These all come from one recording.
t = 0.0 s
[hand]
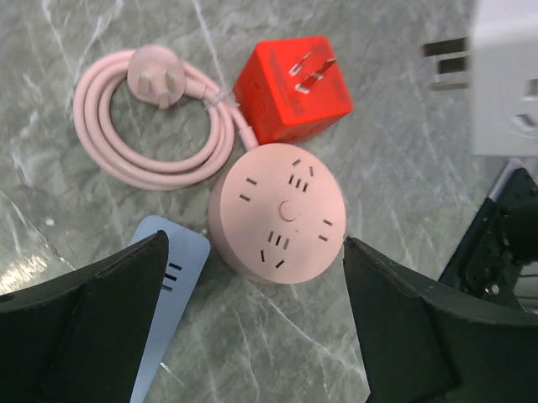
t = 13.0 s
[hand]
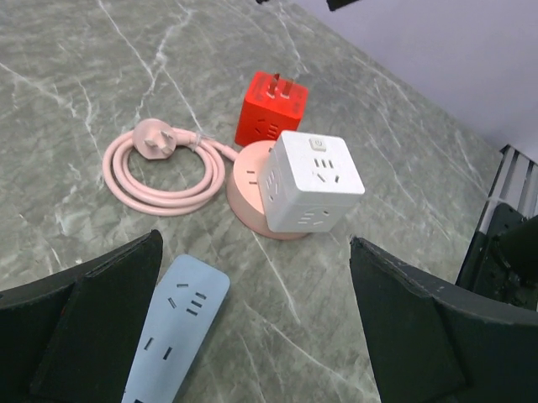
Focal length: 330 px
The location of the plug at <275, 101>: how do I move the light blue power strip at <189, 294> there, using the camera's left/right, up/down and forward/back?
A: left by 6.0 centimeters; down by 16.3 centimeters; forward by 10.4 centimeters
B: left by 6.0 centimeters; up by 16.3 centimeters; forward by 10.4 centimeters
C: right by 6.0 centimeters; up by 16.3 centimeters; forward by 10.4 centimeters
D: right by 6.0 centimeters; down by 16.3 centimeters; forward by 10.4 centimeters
C
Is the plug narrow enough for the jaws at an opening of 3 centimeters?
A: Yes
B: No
B
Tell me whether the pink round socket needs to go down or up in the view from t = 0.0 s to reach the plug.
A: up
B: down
A
